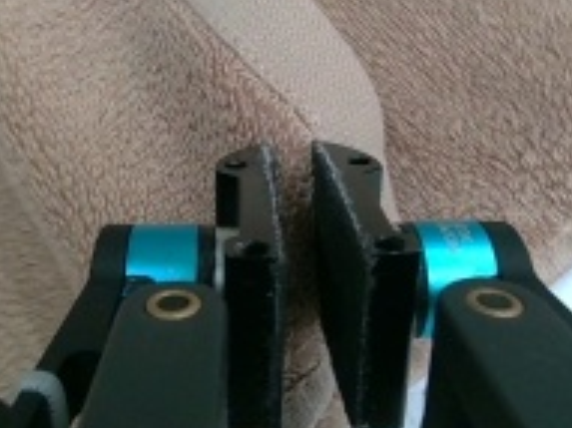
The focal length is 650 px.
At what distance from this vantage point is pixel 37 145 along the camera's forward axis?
5.51 inches

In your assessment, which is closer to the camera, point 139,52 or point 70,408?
point 70,408

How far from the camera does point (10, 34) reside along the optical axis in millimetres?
158

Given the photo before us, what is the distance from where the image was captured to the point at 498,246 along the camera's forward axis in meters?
0.086

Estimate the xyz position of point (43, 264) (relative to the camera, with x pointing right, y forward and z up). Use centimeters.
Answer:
(-5.5, 14.4, -1.2)

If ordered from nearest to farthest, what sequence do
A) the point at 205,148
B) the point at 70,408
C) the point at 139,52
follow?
1. the point at 70,408
2. the point at 205,148
3. the point at 139,52

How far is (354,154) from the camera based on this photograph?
107 mm

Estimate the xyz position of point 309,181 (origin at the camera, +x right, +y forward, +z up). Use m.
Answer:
(0.004, 0.122, 0.006)

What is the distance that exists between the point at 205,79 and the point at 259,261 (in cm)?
7.0

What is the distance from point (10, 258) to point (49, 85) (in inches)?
1.67

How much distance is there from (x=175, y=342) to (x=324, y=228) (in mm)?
43

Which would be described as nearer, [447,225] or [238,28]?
[447,225]

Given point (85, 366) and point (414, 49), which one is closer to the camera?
point (85, 366)

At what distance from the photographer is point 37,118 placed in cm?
14.5

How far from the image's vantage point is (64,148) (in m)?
0.139

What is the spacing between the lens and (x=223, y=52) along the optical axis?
0.141 m

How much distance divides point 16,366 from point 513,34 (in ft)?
0.447

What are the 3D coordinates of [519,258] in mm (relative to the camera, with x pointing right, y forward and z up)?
(29, 85, -5)

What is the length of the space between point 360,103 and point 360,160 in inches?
1.60

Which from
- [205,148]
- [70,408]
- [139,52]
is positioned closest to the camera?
[70,408]

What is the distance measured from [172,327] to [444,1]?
12.9 cm

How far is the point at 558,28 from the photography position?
156mm

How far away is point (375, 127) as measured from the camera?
5.43 inches
